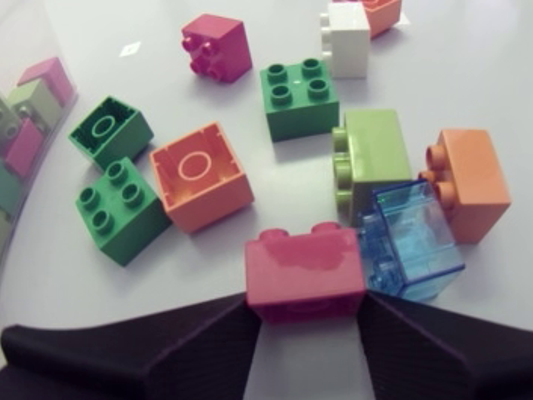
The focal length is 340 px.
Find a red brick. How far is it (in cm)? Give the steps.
Pixel: (305, 269)
Opposite edges: (247, 280), (361, 267)
Apparent size = sqrt((361 - 247)^2 + (280 - 267)^2) = 115 px
Actual size: about 3.3 cm
Distance from the camera = focal length * actual size / apparent size = 340 * 3.3 / 115 = 9.8 cm
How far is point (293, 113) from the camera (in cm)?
14.1
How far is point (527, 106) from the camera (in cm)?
16.0
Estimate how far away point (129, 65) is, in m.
0.20
